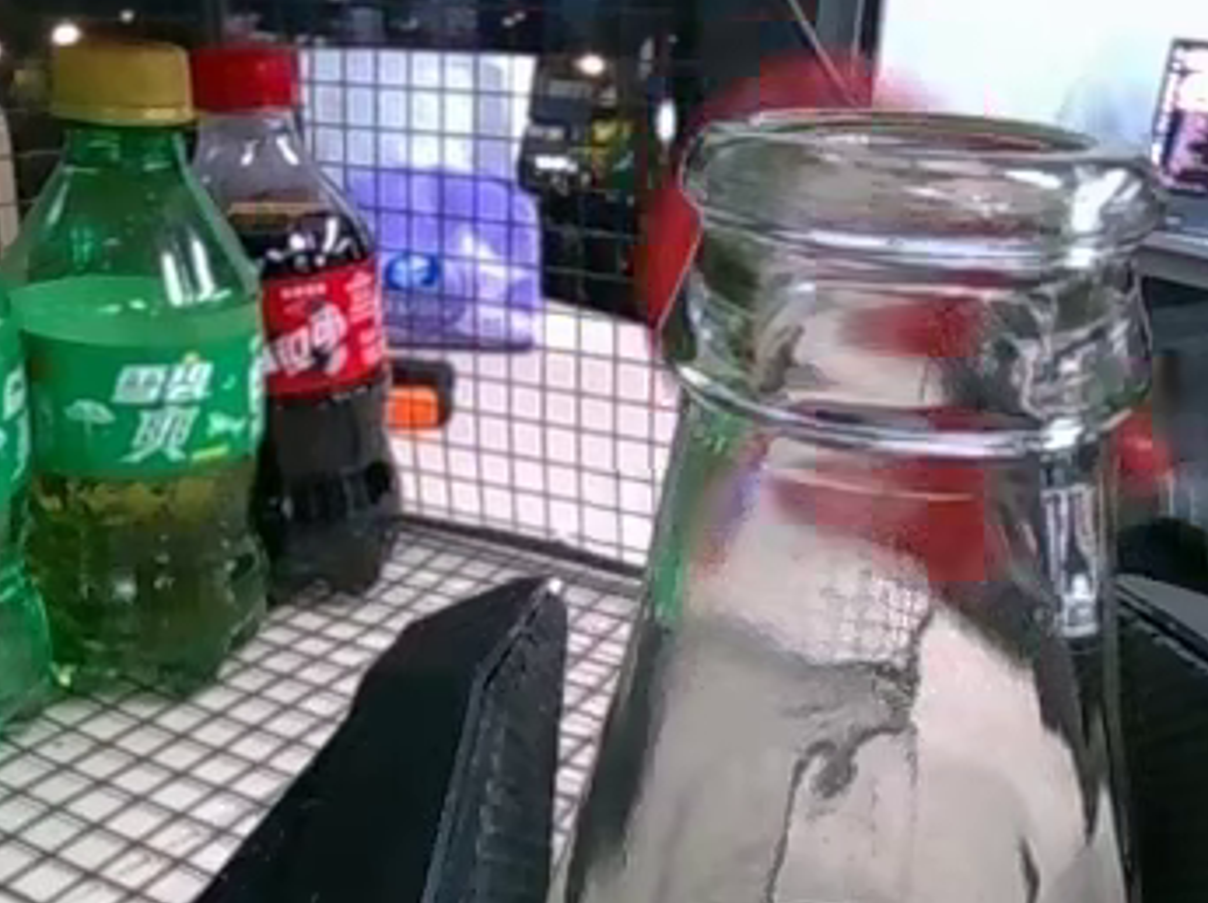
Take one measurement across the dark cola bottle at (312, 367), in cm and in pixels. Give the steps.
Actual size: about 16.0 cm
Edge pixels: (259, 48), (351, 593)
Size in the image = sqrt((351 - 259)^2 + (593 - 48)^2) = 553 px
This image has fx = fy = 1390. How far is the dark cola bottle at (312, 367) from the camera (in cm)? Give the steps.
Depth = focal length * actual size / size in the image = 1390 * 16.0 / 553 = 40.2 cm
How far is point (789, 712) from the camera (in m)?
0.087
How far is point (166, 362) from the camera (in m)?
0.329
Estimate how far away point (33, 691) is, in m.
0.333
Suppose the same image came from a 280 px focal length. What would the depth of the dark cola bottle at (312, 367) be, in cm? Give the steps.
Depth = focal length * actual size / size in the image = 280 * 16.0 / 553 = 8.1 cm
